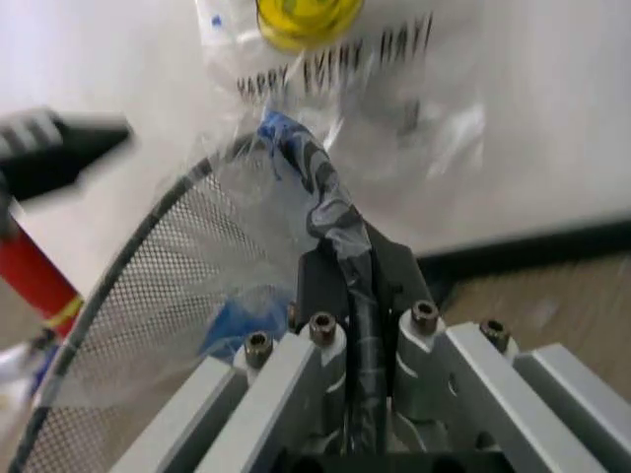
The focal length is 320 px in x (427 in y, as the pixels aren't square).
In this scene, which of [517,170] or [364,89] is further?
[517,170]

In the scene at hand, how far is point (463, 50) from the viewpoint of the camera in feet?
1.030

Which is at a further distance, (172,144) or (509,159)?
(172,144)

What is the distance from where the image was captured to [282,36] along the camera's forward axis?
1.032 feet

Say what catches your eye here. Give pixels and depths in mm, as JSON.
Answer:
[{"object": "garbage bag", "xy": [330, 221], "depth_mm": 122}]

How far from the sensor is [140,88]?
46.7 cm

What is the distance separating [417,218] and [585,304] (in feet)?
0.727

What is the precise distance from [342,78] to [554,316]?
1.171 feet

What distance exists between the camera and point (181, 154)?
0.510 metres

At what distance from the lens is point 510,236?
44.3 centimetres

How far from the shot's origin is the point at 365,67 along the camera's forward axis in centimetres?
32.3

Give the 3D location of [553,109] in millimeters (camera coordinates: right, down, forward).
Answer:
(269, -109, 351)

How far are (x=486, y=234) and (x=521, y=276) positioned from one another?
2.82 inches

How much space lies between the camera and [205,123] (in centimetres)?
47.0

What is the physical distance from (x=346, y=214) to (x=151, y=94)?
45.3 centimetres

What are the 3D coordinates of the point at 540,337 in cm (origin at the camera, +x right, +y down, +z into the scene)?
(29.2, 9.3, 40.4)

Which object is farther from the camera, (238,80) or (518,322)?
(518,322)

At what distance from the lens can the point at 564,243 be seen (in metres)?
0.424
